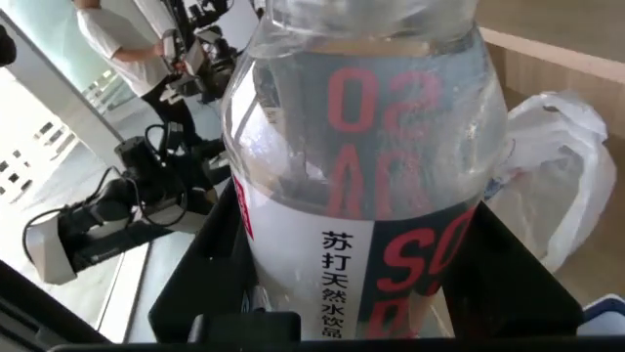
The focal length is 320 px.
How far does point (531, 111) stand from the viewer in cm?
55.6

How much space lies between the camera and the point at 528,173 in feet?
2.134

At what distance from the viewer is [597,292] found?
1.539 feet

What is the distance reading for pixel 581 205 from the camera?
1.624ft

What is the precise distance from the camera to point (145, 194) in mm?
617

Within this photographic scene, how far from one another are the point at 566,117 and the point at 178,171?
715mm

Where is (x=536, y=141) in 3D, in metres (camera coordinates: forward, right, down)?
(0.595, 0.422, -0.066)

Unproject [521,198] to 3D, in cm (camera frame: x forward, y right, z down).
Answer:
(62.8, 41.6, 4.2)

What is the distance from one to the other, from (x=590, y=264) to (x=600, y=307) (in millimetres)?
119

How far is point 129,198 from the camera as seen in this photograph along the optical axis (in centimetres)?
61.0

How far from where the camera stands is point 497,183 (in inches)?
26.03

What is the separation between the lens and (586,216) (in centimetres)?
49.1

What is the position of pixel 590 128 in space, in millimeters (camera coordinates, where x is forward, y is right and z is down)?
(524, 461, -79)

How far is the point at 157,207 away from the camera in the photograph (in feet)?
2.065
